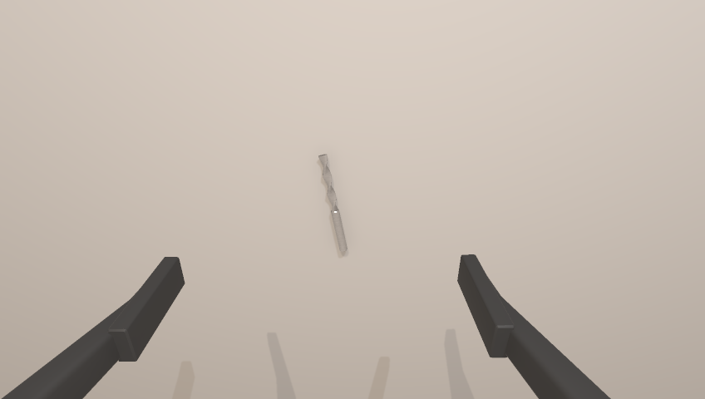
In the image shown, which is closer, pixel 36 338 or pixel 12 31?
pixel 12 31

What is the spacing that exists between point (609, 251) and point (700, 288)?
2.58 inches

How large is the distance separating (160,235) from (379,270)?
0.123 metres

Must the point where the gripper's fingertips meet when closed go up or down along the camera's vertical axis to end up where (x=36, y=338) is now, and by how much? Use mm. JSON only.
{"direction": "down", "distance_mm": 64}

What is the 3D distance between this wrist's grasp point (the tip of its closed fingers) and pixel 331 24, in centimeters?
10.2

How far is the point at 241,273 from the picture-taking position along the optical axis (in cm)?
21.8

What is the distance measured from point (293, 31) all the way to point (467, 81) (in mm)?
80

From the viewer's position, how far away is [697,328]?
23.3 centimetres

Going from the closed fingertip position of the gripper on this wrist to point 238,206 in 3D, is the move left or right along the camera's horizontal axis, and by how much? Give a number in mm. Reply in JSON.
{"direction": "left", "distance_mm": 49}

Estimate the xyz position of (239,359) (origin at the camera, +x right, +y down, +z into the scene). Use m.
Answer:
(-0.074, 0.106, 0.249)

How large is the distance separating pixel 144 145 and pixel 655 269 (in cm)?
28.3

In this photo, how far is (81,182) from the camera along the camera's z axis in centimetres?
19.3

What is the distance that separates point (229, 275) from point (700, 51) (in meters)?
0.253

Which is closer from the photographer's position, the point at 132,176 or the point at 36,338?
the point at 132,176

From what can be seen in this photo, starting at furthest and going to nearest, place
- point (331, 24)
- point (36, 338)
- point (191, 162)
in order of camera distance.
point (36, 338) → point (191, 162) → point (331, 24)

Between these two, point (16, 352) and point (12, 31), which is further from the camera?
point (16, 352)

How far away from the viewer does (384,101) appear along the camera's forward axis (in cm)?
17.4

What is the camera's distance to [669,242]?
20.6 cm

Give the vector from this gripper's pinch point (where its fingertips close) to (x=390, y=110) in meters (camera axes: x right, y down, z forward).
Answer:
(0.029, -0.067, 0.039)

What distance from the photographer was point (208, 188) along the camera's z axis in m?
0.194

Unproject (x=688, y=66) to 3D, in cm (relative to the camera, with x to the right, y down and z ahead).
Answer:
(14.8, -5.9, 16.6)

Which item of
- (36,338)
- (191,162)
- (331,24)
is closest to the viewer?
(331,24)

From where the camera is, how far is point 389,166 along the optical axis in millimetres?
188

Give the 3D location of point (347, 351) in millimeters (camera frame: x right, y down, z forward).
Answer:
(-4, 99, 245)

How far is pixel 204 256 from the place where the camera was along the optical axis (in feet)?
0.698

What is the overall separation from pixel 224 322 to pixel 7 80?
16.5 centimetres

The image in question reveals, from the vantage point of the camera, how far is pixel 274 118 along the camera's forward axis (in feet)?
0.583
